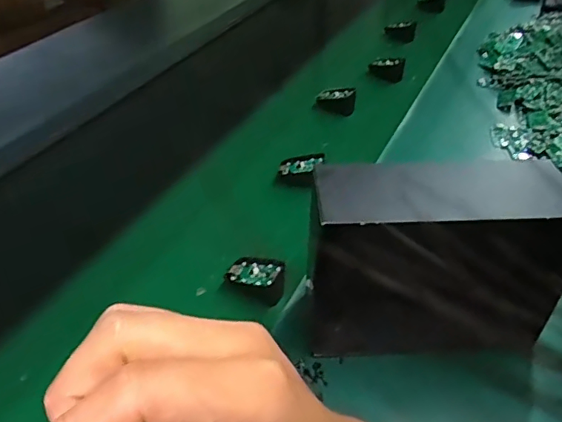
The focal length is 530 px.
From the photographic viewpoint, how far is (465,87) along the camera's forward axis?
3.440ft

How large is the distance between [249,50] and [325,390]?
1.478m

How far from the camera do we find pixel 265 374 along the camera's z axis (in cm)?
17.9

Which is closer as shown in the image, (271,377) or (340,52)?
(271,377)

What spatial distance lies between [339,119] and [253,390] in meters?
0.787

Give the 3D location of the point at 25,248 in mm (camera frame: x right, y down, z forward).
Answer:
(-526, 76, 1097)

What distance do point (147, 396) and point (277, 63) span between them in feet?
5.794

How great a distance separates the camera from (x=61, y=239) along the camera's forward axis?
3.619 ft

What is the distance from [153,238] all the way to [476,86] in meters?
0.701

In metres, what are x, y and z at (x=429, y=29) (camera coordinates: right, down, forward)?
(0.365, -0.446, 1.303)

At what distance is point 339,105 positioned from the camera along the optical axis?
94.0 centimetres

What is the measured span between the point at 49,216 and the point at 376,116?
68.8 centimetres

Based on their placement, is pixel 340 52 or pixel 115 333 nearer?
pixel 115 333

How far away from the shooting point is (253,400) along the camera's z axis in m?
0.174

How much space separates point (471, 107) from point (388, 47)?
361 mm

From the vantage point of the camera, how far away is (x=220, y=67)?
1820 millimetres

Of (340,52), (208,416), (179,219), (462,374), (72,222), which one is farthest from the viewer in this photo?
(340,52)

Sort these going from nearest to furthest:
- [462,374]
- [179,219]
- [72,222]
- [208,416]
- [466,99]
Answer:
1. [208,416]
2. [462,374]
3. [179,219]
4. [466,99]
5. [72,222]

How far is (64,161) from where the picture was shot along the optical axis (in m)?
1.076

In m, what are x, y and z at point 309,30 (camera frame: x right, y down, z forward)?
(0.095, -0.602, 1.766)

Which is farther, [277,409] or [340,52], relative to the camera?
[340,52]

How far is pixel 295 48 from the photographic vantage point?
5.981 feet

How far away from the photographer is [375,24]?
4.792 ft
